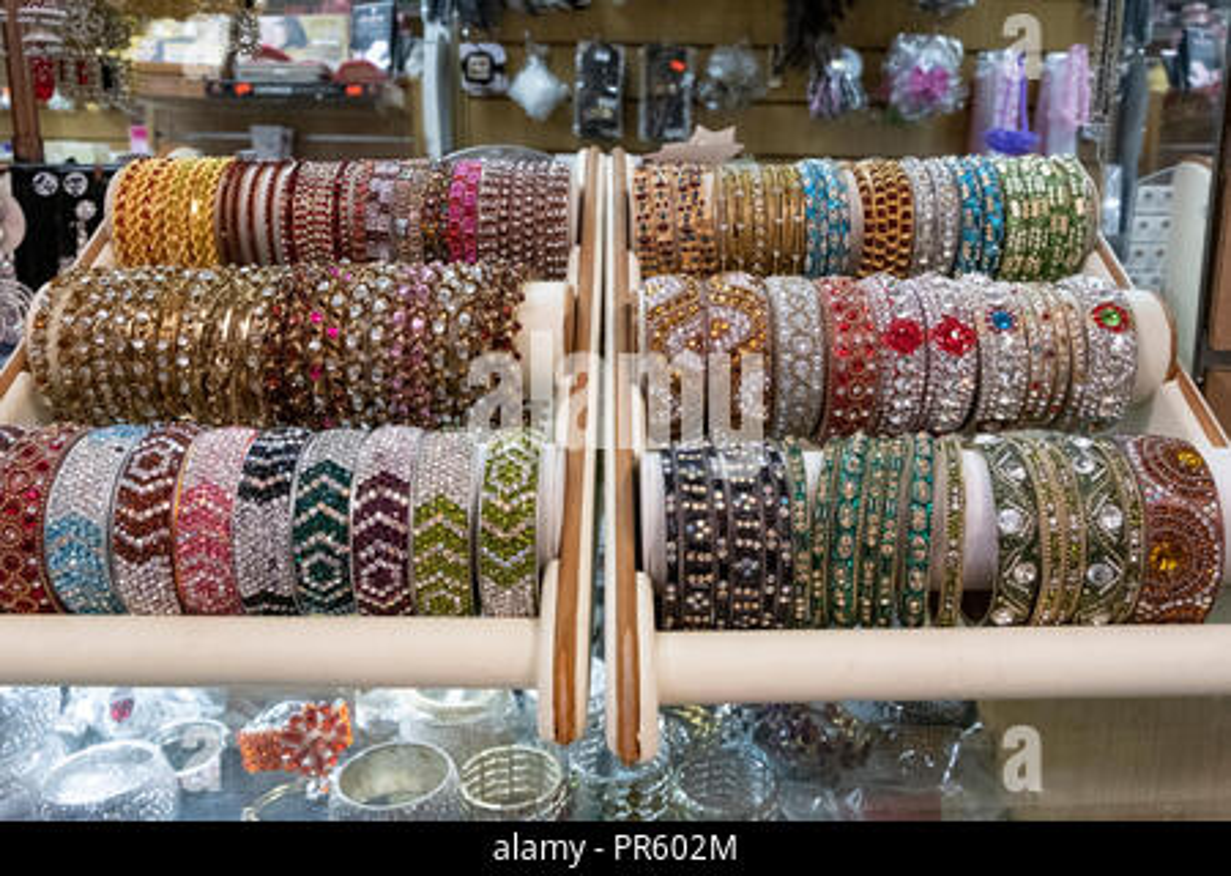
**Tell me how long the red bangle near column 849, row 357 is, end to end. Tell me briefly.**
Best guess, 62 millimetres.

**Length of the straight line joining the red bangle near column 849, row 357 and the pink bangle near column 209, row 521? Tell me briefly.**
The distance is about 254 millimetres.

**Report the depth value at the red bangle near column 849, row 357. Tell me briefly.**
596 millimetres from the camera.

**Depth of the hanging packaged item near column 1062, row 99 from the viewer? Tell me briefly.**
About 1396 millimetres.

